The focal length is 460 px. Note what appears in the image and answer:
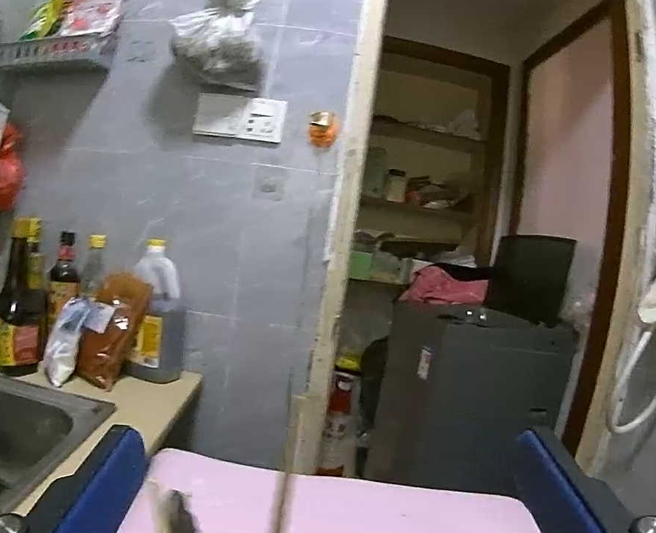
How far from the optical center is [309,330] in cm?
87.5

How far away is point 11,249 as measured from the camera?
0.639m

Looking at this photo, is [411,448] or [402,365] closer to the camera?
[411,448]

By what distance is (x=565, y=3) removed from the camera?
1.516 m

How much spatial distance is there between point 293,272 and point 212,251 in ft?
0.525

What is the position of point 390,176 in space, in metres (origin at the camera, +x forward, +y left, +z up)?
(2.172, -0.301, 0.437)

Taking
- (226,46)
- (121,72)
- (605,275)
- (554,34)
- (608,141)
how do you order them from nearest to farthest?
(226,46) → (121,72) → (605,275) → (608,141) → (554,34)

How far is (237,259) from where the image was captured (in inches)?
33.64

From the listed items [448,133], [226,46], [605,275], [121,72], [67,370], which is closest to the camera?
[67,370]

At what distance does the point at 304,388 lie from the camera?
34.63 inches

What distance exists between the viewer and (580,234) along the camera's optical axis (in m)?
1.403

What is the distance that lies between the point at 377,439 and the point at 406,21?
196.0 cm

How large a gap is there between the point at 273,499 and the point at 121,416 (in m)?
0.284

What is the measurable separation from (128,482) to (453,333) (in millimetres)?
1241

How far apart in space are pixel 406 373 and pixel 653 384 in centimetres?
82.5

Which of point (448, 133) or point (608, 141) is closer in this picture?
point (608, 141)

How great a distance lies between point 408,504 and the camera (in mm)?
482

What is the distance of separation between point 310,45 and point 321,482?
0.781m

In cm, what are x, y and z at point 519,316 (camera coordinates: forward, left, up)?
(151.3, -68.3, -16.8)

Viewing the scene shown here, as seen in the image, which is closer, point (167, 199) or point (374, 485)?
point (374, 485)

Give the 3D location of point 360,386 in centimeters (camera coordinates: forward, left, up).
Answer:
(191.2, -14.1, -51.6)

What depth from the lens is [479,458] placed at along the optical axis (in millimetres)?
1288

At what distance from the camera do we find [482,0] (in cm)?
187.6
